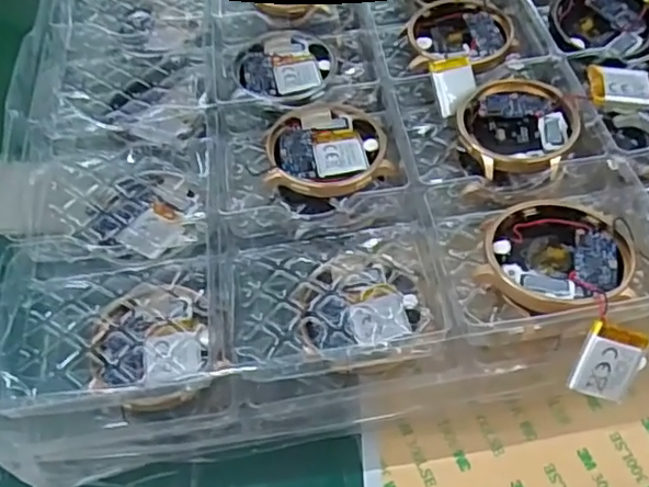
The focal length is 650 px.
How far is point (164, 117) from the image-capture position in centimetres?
26.6

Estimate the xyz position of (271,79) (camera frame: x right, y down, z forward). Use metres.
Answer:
(-0.023, -0.070, 0.278)

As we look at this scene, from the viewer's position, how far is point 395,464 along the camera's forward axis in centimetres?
22.3

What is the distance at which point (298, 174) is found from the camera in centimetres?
24.0

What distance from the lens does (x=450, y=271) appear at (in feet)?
0.701

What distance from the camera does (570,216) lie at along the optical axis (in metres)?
0.211

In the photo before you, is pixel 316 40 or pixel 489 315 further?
pixel 316 40

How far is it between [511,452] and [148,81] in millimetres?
216

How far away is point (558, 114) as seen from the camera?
0.244m

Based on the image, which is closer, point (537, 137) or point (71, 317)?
point (71, 317)

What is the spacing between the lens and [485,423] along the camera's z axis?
22.7cm

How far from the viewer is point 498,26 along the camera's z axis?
28.2 cm

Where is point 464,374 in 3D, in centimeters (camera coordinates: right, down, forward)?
(5.1, 4.7, 23.5)

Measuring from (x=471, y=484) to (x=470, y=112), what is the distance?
0.135m

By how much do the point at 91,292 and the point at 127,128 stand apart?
7.5 cm

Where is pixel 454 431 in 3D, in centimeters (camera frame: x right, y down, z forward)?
(4.5, 6.6, 22.6)

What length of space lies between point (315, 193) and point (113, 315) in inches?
3.17

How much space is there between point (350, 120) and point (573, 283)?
0.110m

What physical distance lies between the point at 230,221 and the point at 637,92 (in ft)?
0.517

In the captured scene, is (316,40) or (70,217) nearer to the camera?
(70,217)

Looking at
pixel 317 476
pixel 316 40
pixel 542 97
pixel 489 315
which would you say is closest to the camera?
pixel 489 315

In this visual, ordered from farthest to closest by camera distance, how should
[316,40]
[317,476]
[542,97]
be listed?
1. [316,40]
2. [542,97]
3. [317,476]

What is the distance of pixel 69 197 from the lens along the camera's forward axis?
9.73 inches
